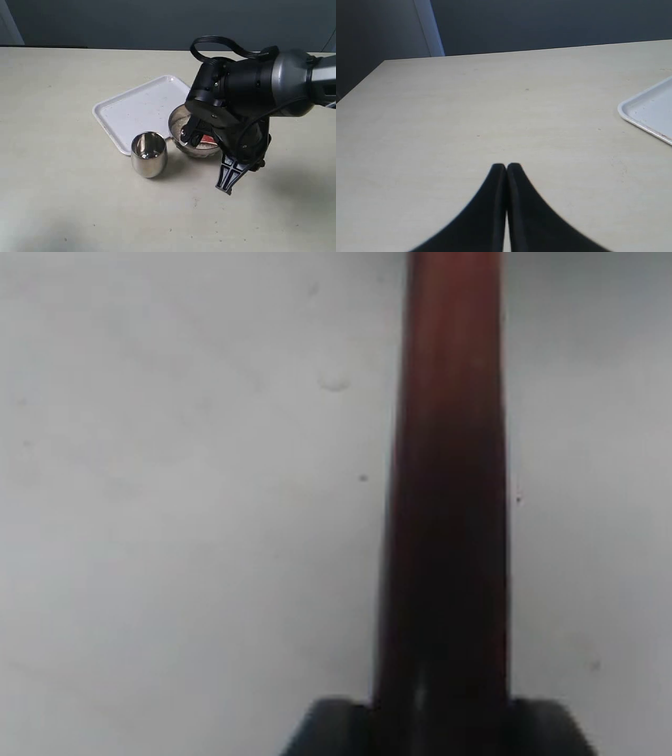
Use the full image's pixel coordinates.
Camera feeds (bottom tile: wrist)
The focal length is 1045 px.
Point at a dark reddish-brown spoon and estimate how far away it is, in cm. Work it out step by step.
Pixel: (445, 435)
Endpoints: (392, 462), (505, 464)
Size in the image = √((505 - 392)² + (464 - 462)²) = 113 px
Real size ≈ 1.2 cm
Distance from the camera = focal length · real size / size in the image = 1045 · 1.2 / 113 = 11.1 cm
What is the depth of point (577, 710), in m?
0.273
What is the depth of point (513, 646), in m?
0.246
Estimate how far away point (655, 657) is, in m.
0.275
